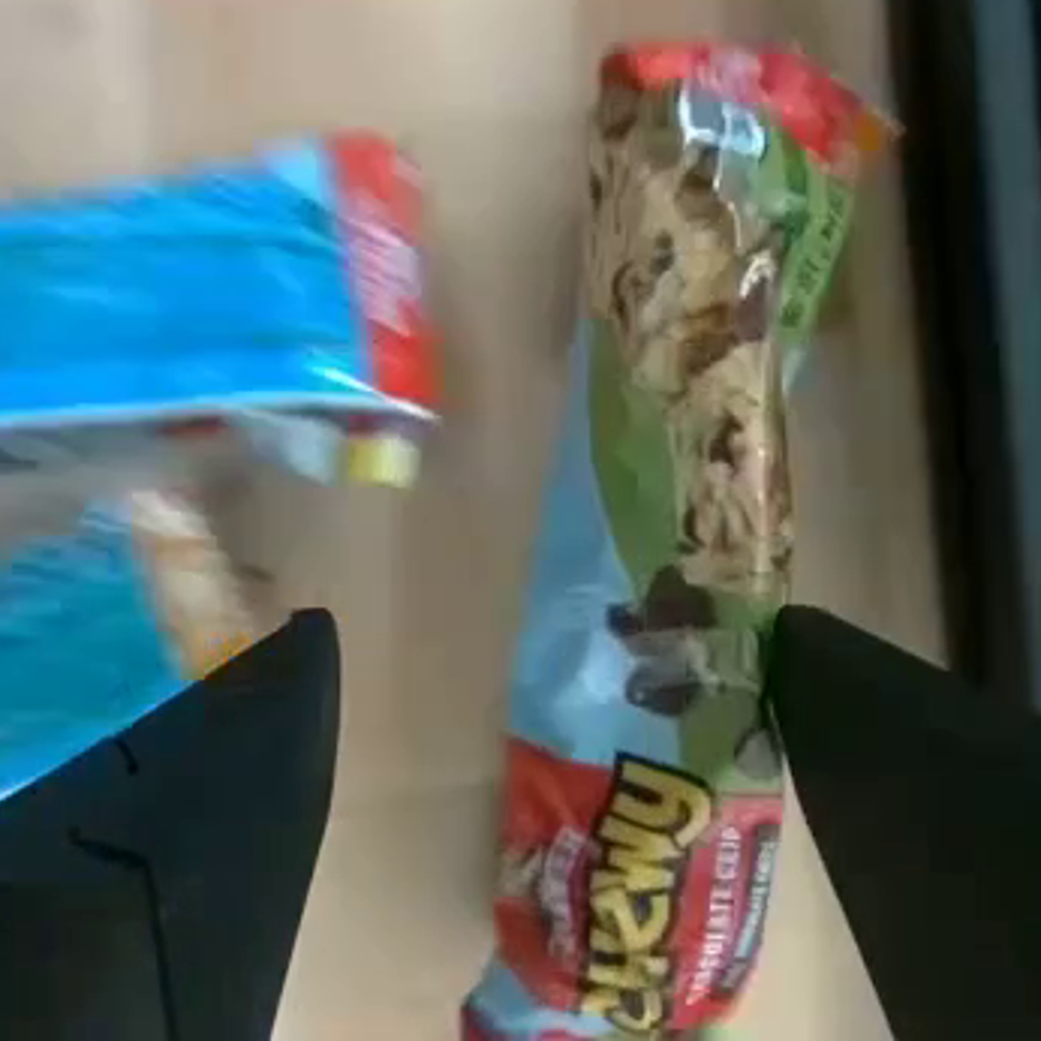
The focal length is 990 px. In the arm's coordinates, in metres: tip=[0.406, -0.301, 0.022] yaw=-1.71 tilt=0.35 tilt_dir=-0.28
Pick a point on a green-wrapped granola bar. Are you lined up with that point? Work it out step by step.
Green-wrapped granola bar: pixel (690, 500)
Spot straight below the gripper: (577, 654)
Error right in the picture ≈ 0.012 m
Error up in the picture ≈ 0.018 m
Picture right, in the arm's axes = (cos(yaw), sin(yaw)) = (cos(-1.71), sin(-1.71)) = (-0.139, -0.990)
Picture up, in the arm's axes = (-sin(yaw), cos(yaw)) = (0.990, -0.139)
Move = error right × picture right + error up × picture up = 0.012 × (-0.139, -0.990) + 0.018 × (0.990, -0.139) = (0.016, -0.014) m
New position = tip + move = (0.406, -0.301) + (0.016, -0.014) = (0.422, -0.315) m
Distance to move = √(0.016² + (-0.014)²) = 0.021 m
Lined up (within 0.02 m)? 0.021 ≥ 0.02, so no
